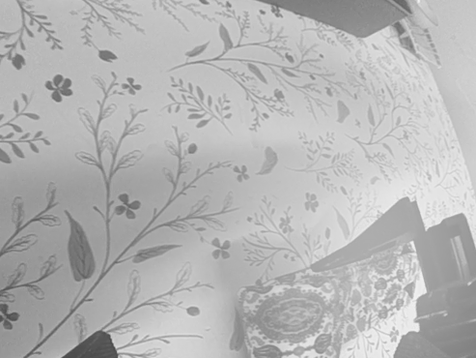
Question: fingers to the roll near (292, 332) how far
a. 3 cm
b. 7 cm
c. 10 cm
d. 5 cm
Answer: b

